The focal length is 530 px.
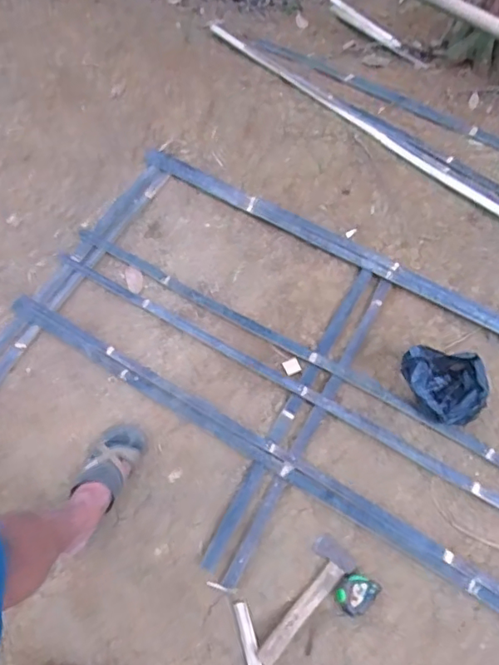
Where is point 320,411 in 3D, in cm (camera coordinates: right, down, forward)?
(16.5, 18.5, 123.2)

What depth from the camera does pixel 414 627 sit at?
1042mm

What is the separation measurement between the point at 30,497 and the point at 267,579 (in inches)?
21.70

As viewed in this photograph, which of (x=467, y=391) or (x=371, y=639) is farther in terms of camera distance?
(x=467, y=391)

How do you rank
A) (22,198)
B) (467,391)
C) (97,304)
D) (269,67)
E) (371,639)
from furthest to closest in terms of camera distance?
(269,67) → (22,198) → (97,304) → (467,391) → (371,639)

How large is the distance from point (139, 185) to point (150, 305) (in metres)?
0.37

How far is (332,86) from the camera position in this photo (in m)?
1.68

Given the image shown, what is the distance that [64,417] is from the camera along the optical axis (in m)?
1.25

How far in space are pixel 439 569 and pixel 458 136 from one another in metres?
1.19

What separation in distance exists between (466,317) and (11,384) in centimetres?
113.6

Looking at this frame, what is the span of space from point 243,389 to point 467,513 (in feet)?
1.84

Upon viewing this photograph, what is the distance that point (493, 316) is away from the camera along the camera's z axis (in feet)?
4.38

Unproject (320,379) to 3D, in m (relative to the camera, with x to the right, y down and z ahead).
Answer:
(0.170, 0.115, 1.272)

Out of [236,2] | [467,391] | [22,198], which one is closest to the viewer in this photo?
[467,391]

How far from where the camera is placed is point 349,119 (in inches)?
63.78

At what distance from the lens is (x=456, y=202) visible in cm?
149.0

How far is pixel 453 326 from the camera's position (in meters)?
1.35

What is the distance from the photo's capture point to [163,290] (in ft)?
4.54

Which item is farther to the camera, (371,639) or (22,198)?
(22,198)

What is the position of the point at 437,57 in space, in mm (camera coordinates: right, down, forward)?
(590, -862, 1702)

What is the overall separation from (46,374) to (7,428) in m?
0.15

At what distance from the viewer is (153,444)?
119.4 cm

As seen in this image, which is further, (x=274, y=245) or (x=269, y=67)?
(x=269, y=67)
